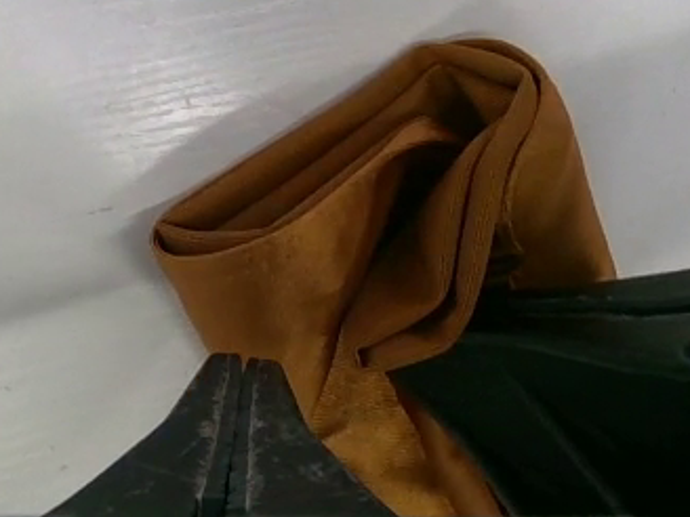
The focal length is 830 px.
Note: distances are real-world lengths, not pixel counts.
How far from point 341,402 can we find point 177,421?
3.45 inches

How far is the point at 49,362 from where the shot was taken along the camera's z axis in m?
0.17

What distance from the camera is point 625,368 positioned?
0.464 ft

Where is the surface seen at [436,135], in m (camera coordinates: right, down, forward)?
(0.018, -0.025, 0.168)

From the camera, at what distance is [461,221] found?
16.2 centimetres

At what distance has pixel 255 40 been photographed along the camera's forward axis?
158mm

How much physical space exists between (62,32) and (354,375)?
9.6 cm

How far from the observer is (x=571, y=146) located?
177 mm

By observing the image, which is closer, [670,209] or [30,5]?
[30,5]

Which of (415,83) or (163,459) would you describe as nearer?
(163,459)

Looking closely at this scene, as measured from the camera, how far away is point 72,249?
0.16 metres

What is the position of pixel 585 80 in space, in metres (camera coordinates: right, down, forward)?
(0.056, -0.042, 0.199)

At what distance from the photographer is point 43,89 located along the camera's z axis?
0.14m

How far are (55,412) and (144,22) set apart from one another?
3.34 inches

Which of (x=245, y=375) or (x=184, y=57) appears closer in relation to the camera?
(x=245, y=375)

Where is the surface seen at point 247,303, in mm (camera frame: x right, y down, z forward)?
(-20, 9, 162)

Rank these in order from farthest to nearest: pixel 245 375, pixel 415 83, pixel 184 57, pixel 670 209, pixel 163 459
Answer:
pixel 670 209 > pixel 415 83 > pixel 184 57 > pixel 245 375 > pixel 163 459

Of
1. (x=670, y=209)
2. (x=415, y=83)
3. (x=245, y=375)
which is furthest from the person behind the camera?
(x=670, y=209)

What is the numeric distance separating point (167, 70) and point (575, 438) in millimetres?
103

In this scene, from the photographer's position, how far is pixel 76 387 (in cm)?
17.3

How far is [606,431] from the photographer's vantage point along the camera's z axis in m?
0.15

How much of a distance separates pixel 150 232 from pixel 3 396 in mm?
47
